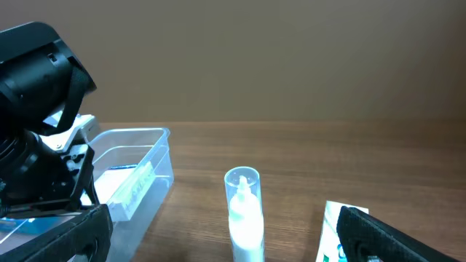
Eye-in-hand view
Input: to get to the bottle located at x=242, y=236, which way does the gripper go and how far on each axis
Give it in inches. A rough figure will do. Count right and down and forward as positive.
Output: 0, 4, 3
